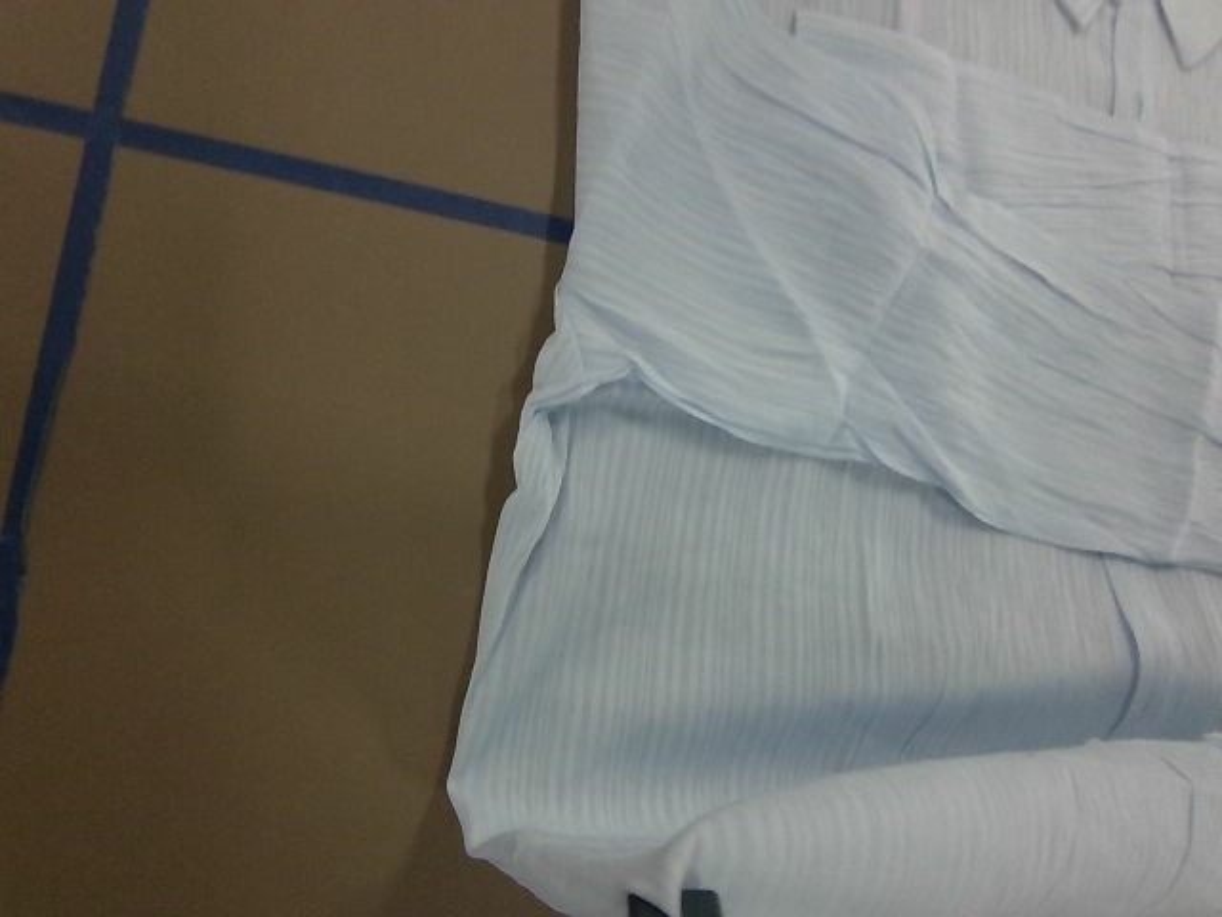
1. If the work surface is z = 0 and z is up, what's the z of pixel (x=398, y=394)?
about 0.0 centimetres
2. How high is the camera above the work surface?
about 33.0 centimetres
